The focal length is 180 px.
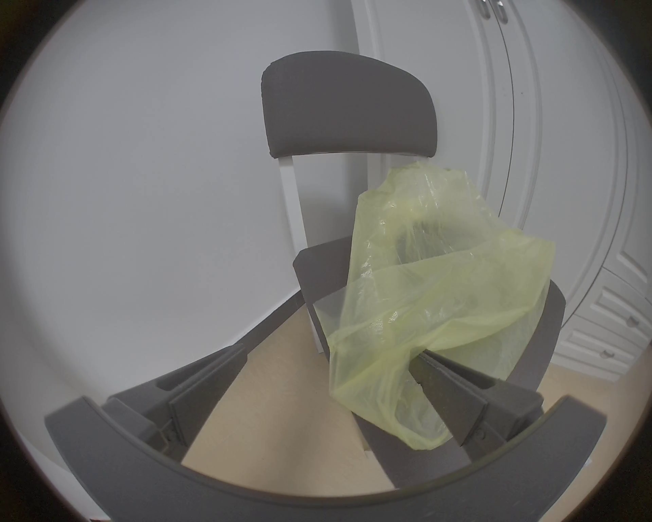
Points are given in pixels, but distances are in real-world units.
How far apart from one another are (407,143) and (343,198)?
0.486m

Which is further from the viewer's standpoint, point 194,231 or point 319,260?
point 194,231

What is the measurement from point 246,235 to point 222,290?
18.7 cm

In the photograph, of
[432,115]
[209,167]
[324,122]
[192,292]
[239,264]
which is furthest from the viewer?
[239,264]

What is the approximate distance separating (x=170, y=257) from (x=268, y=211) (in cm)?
31.7

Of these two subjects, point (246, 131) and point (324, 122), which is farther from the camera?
point (246, 131)

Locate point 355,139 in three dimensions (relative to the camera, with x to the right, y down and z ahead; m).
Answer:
(0.051, -0.213, 0.268)

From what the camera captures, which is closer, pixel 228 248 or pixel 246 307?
pixel 228 248

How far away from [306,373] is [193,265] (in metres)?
0.490

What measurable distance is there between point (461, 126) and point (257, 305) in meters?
0.822

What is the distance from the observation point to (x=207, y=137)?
328 mm

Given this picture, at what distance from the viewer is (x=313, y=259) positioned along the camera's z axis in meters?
0.315

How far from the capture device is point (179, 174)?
1.021 feet

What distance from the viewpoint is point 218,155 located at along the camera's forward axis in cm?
36.6

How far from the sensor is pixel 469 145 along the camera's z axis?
11.85 inches

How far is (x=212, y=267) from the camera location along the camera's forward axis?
1.469ft

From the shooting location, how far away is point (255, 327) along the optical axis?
2.022 feet

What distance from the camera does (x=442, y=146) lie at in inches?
13.54

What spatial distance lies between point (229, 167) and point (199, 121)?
0.144 metres

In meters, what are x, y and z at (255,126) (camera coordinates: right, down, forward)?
(-0.202, -0.387, 0.405)

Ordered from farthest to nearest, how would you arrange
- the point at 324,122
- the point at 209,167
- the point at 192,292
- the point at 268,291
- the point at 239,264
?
the point at 268,291 → the point at 239,264 → the point at 192,292 → the point at 209,167 → the point at 324,122

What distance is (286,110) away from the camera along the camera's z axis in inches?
8.38

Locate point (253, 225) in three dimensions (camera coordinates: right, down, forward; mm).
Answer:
(-223, -111, 514)
